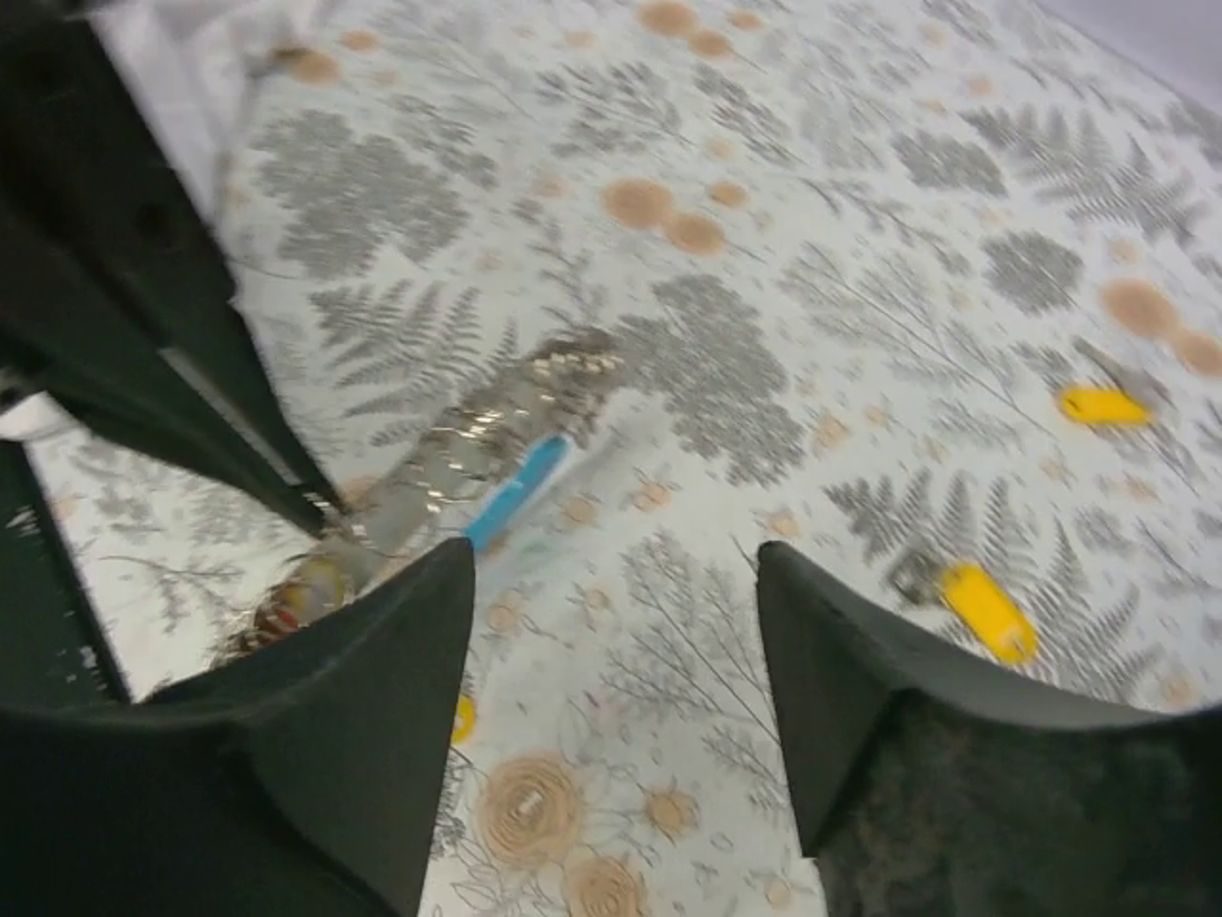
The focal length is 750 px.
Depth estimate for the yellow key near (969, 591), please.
about 32.6 cm
